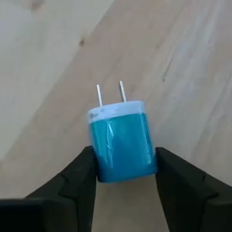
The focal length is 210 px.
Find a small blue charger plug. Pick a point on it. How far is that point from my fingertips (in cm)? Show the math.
Where the fingertips would meet: pixel (124, 154), depth ≈ 11.0 cm
Small blue charger plug: pixel (119, 145), depth ≈ 8.8 cm
Ahead = object depth - fingertip depth = 8.8 - 11.0 = -2.2 cm
Right of the fingertips ≈ -0.4 cm
Down from the fingertips ≈ -0.8 cm
Distance = sqrt(ahead^2 + right^2 + down^2) = sqrt((-2.2)^2 + (-0.4)^2 + (-0.8)^2) = 2.4 cm
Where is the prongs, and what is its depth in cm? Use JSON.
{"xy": [123, 92], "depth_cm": 12.0}
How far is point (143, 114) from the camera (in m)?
0.097
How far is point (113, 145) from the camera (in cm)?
8.8
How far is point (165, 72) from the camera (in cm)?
12.4
